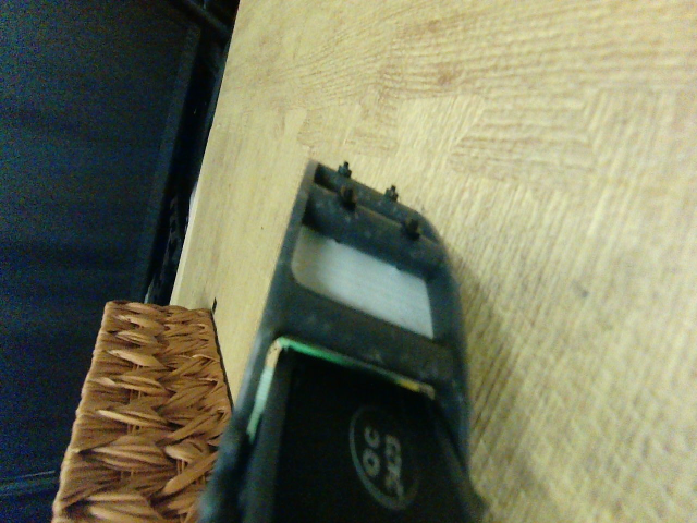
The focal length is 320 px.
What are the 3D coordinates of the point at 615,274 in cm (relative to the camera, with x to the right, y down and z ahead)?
(5.1, 0.7, 5.3)

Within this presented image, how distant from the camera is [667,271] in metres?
0.048

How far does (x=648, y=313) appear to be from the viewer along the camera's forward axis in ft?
0.159

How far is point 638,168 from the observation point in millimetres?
54

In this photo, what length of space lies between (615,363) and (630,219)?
0.025 m

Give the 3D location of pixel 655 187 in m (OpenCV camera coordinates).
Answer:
(0.057, -0.008, 0.051)

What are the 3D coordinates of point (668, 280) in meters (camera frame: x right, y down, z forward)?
(0.055, 0.007, 0.047)

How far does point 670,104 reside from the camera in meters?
0.052

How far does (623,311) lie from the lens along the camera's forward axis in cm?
5.1

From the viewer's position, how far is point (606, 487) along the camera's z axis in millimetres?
47

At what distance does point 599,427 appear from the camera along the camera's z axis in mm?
50

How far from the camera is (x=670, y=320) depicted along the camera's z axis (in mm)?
46

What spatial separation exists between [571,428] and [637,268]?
3.0 cm

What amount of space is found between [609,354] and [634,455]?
15mm

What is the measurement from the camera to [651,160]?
0.052 meters
